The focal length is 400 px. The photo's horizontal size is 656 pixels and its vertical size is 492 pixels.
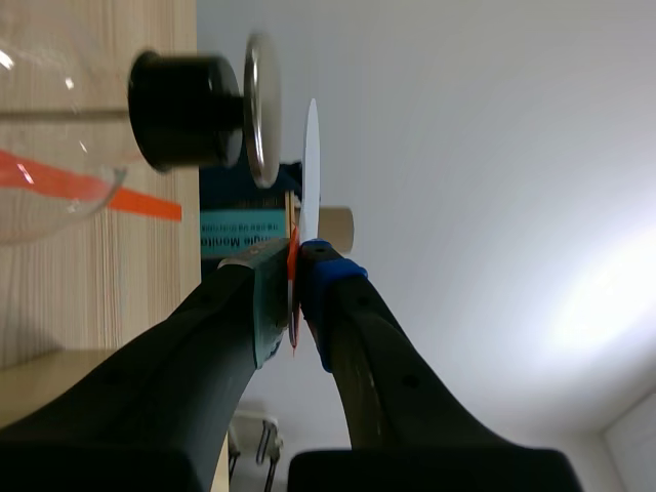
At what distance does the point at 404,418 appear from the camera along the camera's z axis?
0.059 m

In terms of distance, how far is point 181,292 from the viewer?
444mm

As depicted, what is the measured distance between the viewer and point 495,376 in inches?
70.89

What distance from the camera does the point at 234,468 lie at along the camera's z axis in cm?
231.2

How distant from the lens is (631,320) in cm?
150.3

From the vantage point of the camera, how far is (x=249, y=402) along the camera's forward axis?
1.981 m

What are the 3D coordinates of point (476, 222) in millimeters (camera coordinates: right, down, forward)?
(424, -62, 1198)

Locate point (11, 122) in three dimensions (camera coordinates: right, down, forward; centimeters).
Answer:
(-17.5, -6.6, 21.4)

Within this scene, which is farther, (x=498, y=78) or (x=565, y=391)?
(x=565, y=391)

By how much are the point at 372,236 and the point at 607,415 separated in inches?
70.87

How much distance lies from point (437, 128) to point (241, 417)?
168.4cm

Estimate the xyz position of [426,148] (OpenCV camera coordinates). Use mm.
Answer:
(241, -249, 1044)

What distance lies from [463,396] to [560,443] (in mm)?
778

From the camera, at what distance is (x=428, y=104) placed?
3.180ft

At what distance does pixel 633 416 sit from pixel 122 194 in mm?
2518

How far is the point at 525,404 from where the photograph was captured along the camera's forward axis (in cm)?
198.9

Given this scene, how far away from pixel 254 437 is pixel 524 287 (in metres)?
1.609

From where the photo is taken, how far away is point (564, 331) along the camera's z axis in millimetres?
1555

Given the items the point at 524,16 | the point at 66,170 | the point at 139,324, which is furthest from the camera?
the point at 524,16

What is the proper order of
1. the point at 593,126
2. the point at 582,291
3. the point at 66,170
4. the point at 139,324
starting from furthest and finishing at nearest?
1. the point at 582,291
2. the point at 593,126
3. the point at 139,324
4. the point at 66,170

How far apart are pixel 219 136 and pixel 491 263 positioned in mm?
1310

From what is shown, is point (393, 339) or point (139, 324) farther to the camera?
point (139, 324)

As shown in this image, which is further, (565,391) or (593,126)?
(565,391)
